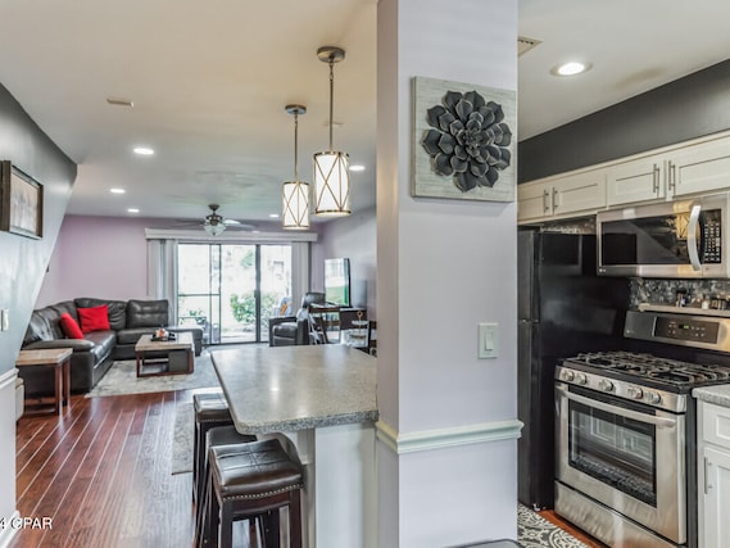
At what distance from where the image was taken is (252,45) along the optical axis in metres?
2.18

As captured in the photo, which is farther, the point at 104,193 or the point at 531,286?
the point at 104,193

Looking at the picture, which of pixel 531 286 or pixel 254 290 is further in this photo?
pixel 254 290

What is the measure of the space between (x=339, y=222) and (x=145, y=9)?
7.17 metres

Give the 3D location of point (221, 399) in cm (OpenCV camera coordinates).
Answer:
(-84, 74, 285)

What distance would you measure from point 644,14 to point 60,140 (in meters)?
3.84

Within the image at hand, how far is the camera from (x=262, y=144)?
154 inches

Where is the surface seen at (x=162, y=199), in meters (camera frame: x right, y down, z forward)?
(-2.82, -1.03, 6.75)

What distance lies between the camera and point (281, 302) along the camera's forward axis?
392 inches

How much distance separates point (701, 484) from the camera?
82.6 inches

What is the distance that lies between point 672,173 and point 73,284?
9192 millimetres

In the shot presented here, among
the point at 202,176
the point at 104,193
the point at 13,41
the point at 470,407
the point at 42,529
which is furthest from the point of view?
the point at 104,193

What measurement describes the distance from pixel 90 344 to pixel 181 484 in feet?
10.9

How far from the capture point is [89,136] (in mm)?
3618

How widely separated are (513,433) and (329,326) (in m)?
5.15

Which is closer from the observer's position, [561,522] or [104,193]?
[561,522]

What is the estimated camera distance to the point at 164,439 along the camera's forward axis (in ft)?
13.7

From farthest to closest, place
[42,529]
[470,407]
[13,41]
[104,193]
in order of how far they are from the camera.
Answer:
[104,193] > [42,529] > [13,41] > [470,407]

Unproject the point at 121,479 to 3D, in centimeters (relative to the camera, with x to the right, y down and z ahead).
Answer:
(-169, 142, 336)

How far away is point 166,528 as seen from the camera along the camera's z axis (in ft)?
8.95

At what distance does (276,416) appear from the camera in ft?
5.63

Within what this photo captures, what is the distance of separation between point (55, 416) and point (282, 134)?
3.67 metres

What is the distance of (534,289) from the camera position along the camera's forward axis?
287 cm
